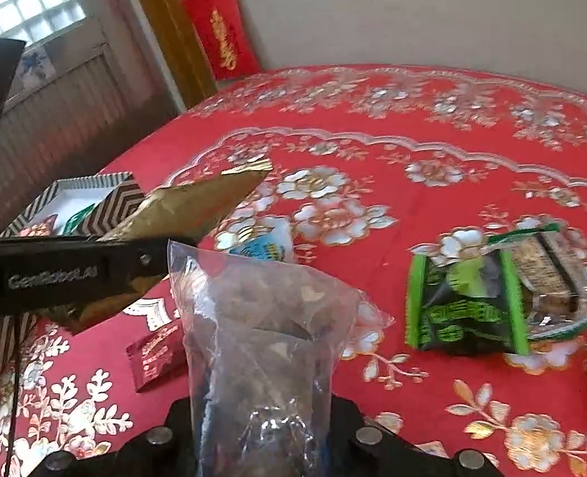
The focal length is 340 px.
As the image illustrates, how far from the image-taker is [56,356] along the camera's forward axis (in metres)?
0.21

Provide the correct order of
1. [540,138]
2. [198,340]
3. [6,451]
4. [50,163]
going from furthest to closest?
[50,163], [540,138], [6,451], [198,340]

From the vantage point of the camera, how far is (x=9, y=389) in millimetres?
194

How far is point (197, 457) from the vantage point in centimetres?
7.0

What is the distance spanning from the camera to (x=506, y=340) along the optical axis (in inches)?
5.11

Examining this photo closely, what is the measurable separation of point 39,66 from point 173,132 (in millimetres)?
377

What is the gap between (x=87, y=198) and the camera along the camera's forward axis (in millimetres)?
414

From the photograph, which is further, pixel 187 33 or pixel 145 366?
pixel 187 33

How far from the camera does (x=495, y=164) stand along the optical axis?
0.868ft

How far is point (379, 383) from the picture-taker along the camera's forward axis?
0.499 ft

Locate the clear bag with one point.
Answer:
(261, 350)

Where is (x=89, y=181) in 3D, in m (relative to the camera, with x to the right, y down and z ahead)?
(-0.260, -0.082, 0.384)

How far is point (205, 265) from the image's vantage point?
4.82 inches

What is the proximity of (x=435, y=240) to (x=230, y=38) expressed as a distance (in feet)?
2.34

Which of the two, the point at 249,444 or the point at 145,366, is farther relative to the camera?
the point at 145,366

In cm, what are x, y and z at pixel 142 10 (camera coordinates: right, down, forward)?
(-34.2, -56.6, 63.7)

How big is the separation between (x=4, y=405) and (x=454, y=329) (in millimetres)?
328

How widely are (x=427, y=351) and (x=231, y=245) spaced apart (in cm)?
16.2
